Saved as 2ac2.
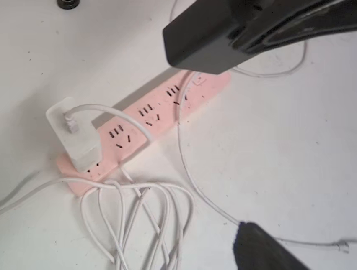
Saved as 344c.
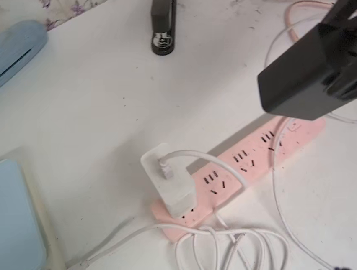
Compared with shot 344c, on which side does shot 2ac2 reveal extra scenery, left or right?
right
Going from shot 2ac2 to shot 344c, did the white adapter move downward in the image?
yes
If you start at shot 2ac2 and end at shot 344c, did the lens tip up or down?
up
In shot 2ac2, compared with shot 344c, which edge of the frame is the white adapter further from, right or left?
right
